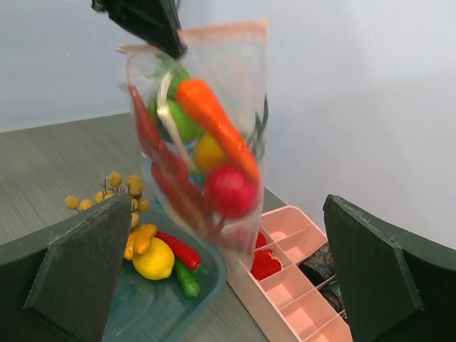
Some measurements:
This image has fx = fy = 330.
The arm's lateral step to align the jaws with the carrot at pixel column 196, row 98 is 0.039m to the left.
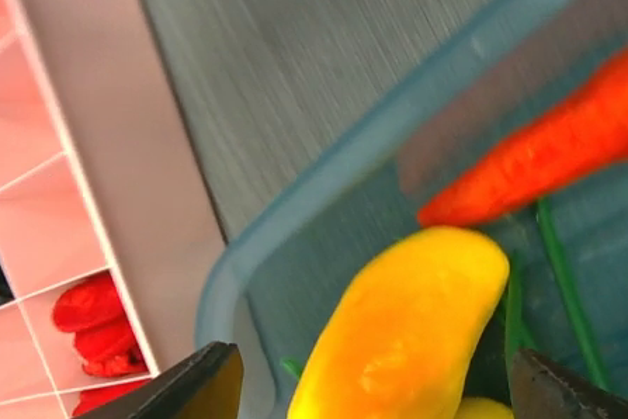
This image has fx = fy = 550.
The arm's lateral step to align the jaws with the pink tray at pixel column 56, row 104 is 0.140m to the left.
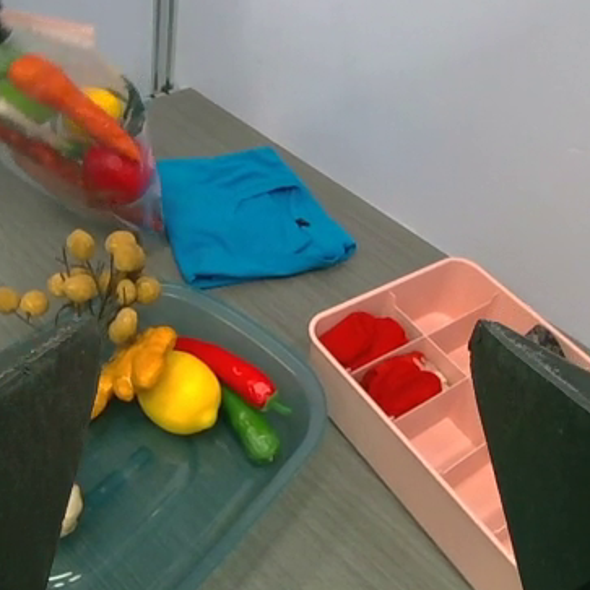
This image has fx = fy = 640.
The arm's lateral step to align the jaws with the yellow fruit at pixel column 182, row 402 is 0.093m to the left.
